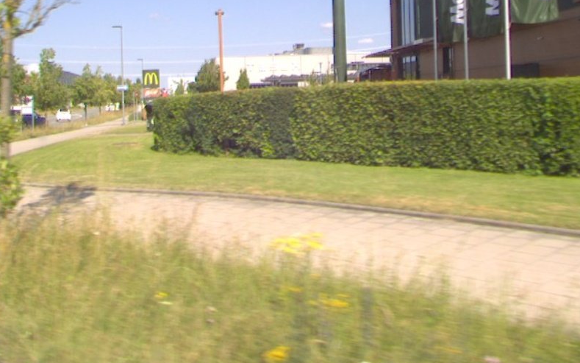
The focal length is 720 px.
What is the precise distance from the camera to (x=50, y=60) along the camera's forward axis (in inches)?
1854

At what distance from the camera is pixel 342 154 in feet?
49.4

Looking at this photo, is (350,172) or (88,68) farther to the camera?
(88,68)

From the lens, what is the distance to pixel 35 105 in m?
48.6

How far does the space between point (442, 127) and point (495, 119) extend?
3.52 ft

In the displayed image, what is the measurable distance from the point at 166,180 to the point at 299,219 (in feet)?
14.5

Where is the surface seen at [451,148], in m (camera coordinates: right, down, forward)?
(2.94, -0.60, 13.31)

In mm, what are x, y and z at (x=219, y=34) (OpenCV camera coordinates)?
(-3545, -7002, 35283)

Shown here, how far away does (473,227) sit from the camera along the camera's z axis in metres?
8.11

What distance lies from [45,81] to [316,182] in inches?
1521

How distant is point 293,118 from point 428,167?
3391 millimetres

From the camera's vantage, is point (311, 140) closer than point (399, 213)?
No

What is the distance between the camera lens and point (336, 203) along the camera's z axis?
373 inches

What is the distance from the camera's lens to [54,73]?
4721cm

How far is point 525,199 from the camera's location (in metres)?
9.63

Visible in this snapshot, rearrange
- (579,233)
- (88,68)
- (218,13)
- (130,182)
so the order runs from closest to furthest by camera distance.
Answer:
(579,233), (130,182), (218,13), (88,68)

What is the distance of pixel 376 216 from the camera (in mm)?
8831

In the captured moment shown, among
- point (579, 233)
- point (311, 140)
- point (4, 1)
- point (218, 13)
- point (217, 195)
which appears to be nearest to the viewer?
point (4, 1)

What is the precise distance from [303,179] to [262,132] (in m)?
4.86

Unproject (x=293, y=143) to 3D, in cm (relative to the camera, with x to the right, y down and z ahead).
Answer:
(7, -82, 1600)

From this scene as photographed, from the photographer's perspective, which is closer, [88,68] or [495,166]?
[495,166]

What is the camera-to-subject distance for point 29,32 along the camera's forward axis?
21.0 feet

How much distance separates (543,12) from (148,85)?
47552 mm
